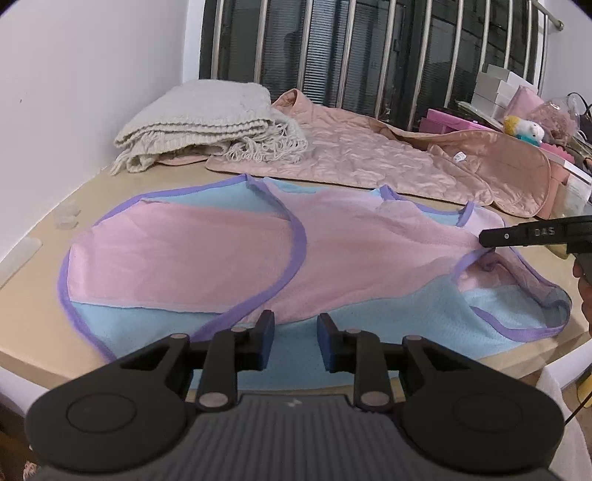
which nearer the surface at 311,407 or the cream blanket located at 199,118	The surface at 311,407.
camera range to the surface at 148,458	1.5 inches.
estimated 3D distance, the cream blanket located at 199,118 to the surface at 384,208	12.7 inches.
